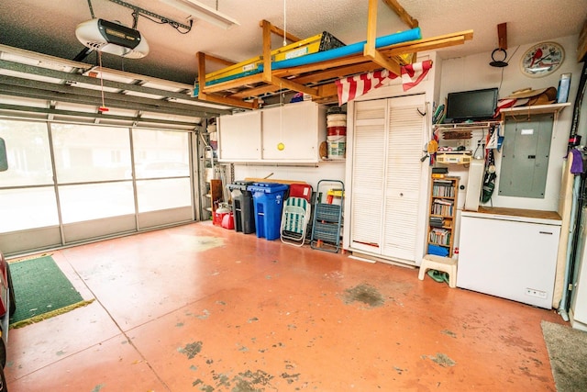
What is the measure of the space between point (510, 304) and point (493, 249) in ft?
1.91

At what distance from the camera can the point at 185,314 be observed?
2.70 meters

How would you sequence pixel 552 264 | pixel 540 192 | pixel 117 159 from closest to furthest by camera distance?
1. pixel 552 264
2. pixel 540 192
3. pixel 117 159

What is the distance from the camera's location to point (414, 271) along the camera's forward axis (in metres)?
3.69

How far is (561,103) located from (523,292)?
79.1 inches

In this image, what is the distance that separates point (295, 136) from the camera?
4637 millimetres

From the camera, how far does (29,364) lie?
82.1 inches

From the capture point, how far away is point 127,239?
5.29m

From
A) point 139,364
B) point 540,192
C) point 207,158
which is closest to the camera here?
point 139,364

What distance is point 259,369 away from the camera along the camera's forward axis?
2.00 meters

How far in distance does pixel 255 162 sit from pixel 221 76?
8.44ft

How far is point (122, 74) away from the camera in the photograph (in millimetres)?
3361

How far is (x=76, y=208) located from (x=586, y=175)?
7239mm

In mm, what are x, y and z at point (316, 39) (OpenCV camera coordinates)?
(220, -1477, 2547)

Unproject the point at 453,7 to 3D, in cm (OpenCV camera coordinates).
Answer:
(147, -173, 249)

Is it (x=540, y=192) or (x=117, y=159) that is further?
(x=117, y=159)

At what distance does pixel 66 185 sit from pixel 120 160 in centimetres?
103

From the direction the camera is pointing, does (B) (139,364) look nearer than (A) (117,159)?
Yes

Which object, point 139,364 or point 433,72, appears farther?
point 433,72

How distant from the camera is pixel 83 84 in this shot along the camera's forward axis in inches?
146

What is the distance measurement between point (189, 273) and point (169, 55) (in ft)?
9.73

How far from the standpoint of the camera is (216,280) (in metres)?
3.45

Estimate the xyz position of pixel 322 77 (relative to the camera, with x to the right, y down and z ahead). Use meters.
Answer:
(0.34, -1.38, 3.16)
